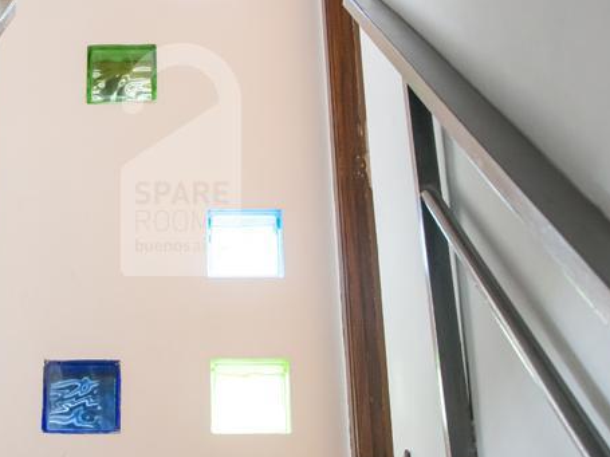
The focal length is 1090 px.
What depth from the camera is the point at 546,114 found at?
54.4 inches

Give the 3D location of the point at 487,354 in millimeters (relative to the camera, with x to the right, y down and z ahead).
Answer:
(269, 187, 1686)

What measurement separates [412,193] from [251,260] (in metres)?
1.56

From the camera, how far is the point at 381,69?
225cm

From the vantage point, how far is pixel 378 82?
7.49 feet

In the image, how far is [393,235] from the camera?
2187 millimetres

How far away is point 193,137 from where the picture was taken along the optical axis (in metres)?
3.62

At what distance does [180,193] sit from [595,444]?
2524 mm

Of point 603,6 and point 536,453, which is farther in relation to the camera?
point 536,453

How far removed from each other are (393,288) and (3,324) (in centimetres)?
162

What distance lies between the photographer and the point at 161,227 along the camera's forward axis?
3.53m

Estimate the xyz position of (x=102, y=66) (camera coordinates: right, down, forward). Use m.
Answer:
(-0.69, -0.56, 3.67)

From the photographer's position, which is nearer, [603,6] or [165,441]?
[603,6]

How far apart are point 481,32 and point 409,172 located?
0.46 meters

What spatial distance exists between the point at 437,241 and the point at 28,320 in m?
1.87

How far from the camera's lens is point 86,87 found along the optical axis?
365 cm

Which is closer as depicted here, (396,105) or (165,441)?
(396,105)

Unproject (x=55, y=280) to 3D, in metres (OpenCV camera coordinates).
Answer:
(-0.79, 0.17, 3.44)

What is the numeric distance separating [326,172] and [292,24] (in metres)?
0.56

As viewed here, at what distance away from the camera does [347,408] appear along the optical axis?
3.34 meters

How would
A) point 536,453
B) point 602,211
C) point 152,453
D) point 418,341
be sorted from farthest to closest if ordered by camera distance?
point 152,453 → point 418,341 → point 536,453 → point 602,211

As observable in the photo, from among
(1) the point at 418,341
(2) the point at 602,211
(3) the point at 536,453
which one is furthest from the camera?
(1) the point at 418,341

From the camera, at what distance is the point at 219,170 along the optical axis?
3605mm
